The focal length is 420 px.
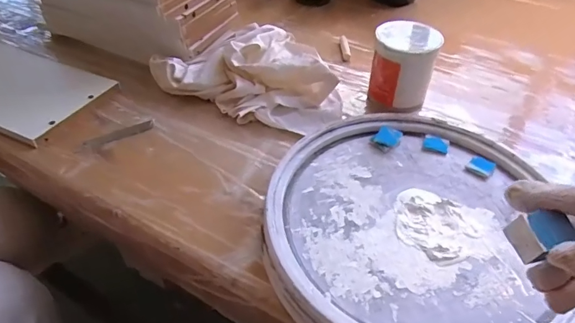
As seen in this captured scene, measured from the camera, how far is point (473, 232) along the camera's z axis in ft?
1.305

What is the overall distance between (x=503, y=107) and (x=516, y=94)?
0.127 feet

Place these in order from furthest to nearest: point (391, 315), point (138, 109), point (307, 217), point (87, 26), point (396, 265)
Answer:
point (87, 26) > point (138, 109) > point (307, 217) > point (396, 265) > point (391, 315)

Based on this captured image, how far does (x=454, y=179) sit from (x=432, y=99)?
0.695ft

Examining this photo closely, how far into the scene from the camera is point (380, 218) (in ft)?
1.335

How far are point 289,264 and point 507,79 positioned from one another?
489 mm

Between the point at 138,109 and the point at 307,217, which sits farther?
the point at 138,109

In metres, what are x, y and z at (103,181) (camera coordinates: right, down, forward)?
(-0.204, 0.022, 0.461)

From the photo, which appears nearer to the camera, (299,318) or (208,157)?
(299,318)

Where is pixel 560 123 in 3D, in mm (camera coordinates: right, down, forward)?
(372, -52, 567)

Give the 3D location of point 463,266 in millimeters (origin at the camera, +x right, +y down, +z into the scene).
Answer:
(157, 94, 370)

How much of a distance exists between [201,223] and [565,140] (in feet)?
1.544

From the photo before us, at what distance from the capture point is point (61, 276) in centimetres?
97.4

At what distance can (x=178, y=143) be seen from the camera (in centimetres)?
51.2

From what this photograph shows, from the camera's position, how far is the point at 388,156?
47.3 cm

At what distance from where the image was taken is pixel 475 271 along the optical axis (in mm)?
366

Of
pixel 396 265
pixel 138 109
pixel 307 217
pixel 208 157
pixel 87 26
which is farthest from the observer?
pixel 87 26

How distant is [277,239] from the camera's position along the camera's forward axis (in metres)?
0.369

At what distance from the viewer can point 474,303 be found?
1.130ft

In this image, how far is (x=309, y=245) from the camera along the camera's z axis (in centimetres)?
38.1

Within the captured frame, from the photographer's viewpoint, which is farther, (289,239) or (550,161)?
(550,161)

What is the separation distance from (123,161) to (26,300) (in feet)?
0.626

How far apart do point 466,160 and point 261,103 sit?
26.1 cm
